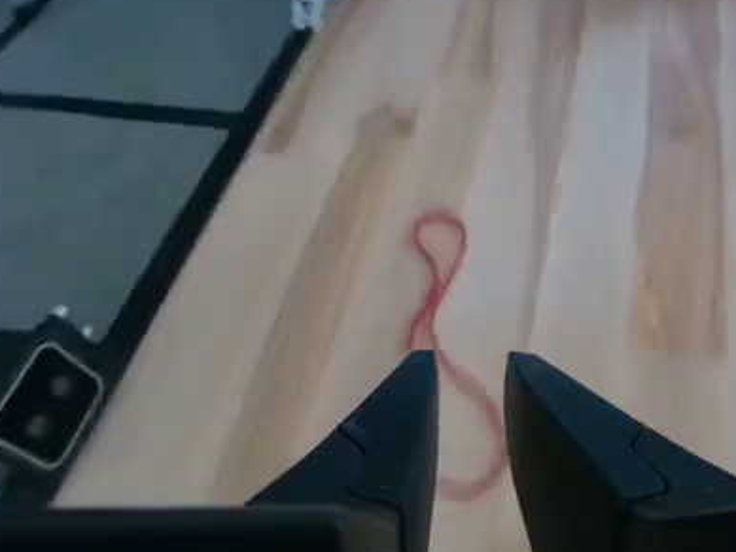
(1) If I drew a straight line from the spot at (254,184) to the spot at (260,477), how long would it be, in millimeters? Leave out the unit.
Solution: 174
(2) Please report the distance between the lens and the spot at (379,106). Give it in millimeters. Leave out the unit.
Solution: 390
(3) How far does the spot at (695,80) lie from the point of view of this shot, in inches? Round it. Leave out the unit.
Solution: 14
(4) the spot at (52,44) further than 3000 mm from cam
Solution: no
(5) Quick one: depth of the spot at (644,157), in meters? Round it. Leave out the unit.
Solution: 0.33
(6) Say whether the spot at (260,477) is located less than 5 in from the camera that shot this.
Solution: no
